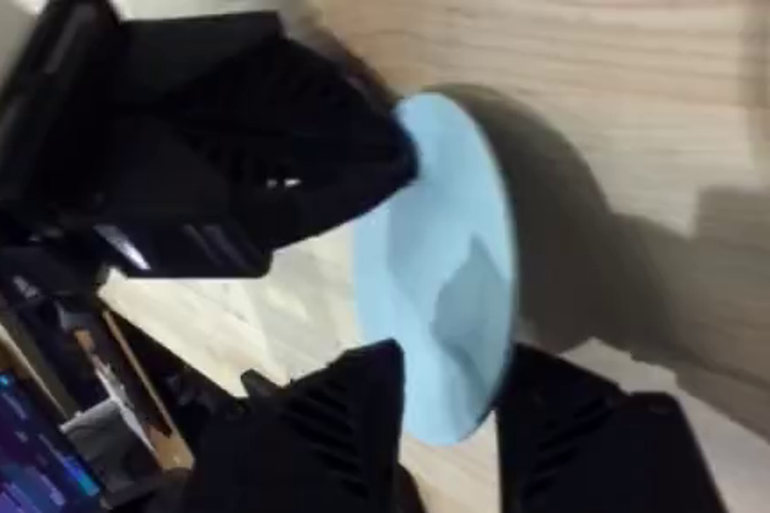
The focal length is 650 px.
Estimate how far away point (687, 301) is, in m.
0.182
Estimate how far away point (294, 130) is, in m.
0.208
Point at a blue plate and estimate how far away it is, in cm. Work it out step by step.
Position in the image: (434, 239)
Edges: (435, 94), (435, 443)
Apparent size = 443 - 94 = 349 px
Physical size: about 11.0 cm
Depth = focal length * physical size / apparent size = 650 * 11.0 / 349 = 20.5 cm
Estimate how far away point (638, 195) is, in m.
0.174
